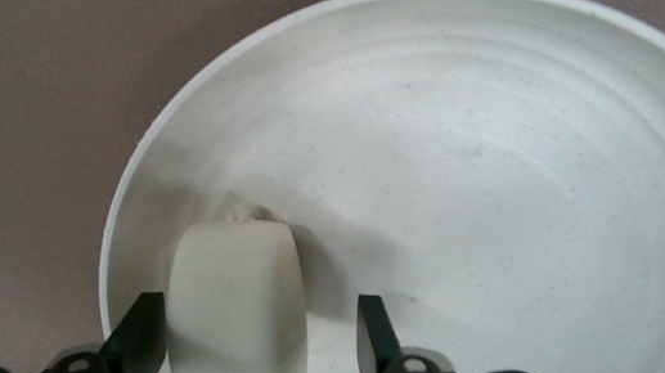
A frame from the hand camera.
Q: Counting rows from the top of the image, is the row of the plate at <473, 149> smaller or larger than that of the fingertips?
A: Smaller
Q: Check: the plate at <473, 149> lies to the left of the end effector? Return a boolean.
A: False
